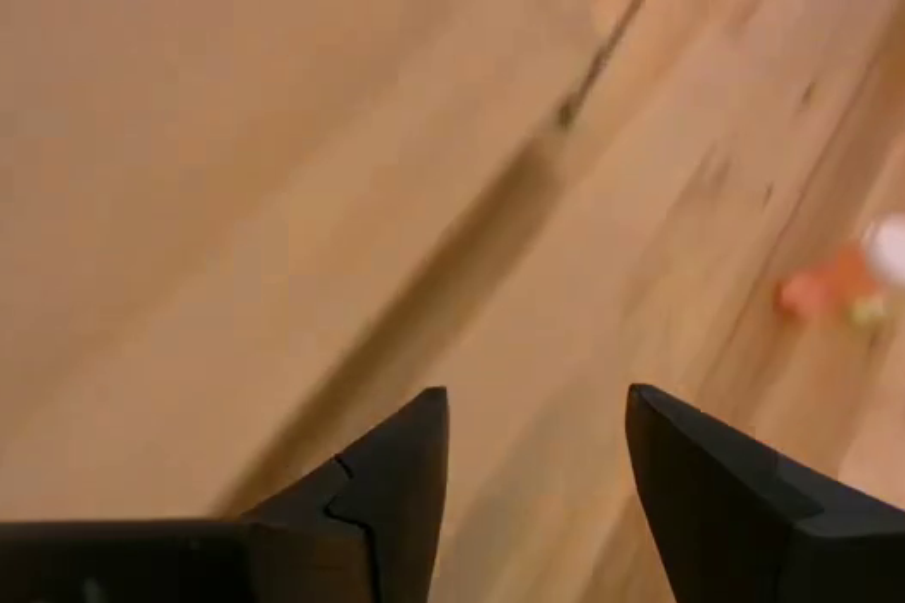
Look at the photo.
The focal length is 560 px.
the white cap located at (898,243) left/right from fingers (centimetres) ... right: 15
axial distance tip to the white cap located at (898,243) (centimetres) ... 12
